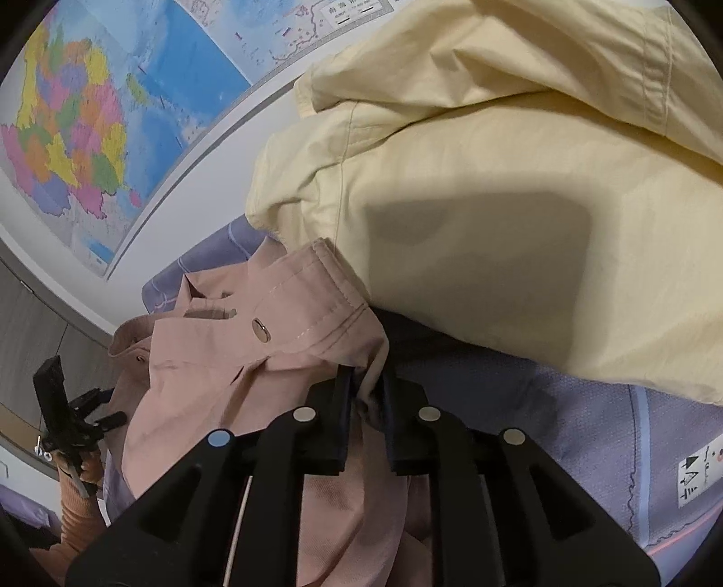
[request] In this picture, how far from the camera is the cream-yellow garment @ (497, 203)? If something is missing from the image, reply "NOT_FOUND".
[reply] Around 3.2 inches.
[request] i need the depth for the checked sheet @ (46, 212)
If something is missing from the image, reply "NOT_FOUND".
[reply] NOT_FOUND
